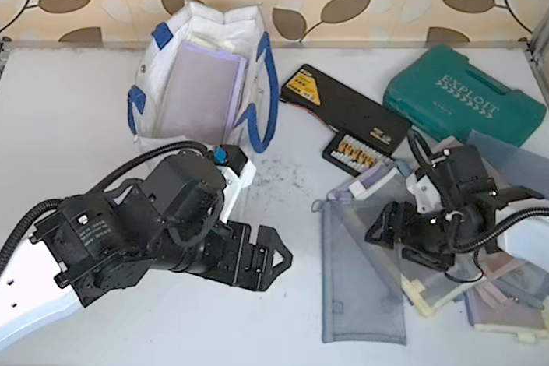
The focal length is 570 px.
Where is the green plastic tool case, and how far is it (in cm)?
(441, 90), 109.2 cm
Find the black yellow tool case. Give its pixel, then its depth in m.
(366, 132), 1.062 m
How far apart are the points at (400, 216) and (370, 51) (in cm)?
48.4
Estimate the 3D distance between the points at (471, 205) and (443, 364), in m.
0.295
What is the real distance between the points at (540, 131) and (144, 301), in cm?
85.3
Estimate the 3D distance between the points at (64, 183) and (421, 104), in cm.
71.6
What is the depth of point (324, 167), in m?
1.041
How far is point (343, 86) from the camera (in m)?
1.144
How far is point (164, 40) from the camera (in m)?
0.957
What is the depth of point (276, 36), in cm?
127.0
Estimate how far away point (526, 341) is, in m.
0.833
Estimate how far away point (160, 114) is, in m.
0.942
